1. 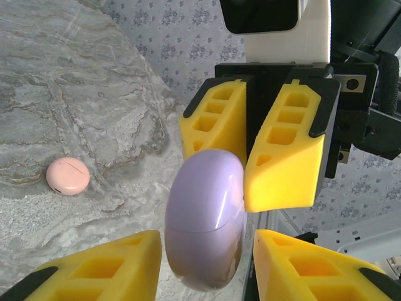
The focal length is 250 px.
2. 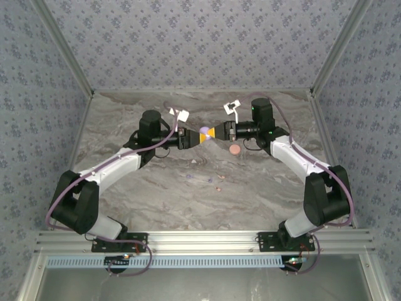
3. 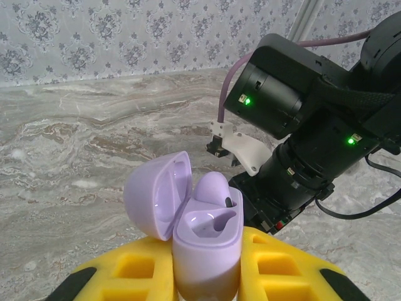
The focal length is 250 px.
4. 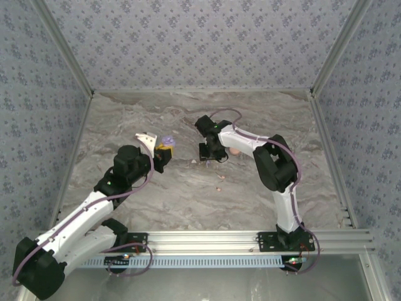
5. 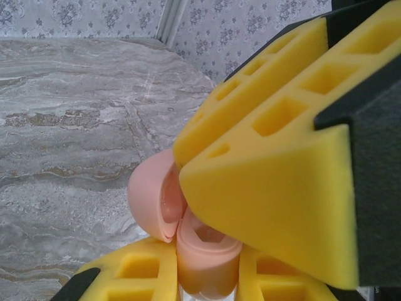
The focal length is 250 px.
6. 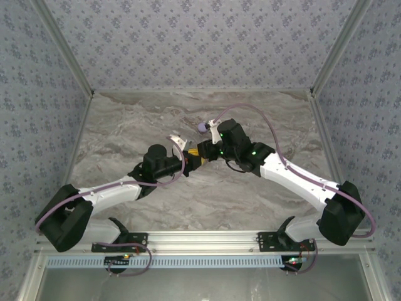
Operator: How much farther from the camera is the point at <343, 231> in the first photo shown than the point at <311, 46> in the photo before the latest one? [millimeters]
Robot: 334
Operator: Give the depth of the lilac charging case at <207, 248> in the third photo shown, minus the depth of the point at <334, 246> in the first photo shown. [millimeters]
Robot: -340
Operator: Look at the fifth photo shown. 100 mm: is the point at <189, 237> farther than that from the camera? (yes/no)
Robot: No.
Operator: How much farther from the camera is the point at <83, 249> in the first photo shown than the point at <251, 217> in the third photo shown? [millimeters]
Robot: 47
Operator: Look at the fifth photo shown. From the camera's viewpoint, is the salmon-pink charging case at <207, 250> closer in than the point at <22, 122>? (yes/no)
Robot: Yes.
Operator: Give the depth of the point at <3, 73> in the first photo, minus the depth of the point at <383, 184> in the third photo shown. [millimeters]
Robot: -166
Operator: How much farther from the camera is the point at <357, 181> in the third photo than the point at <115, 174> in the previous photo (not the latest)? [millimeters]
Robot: 158
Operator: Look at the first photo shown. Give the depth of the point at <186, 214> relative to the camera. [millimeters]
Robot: 78
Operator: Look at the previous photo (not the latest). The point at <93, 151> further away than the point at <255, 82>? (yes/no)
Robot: Yes.
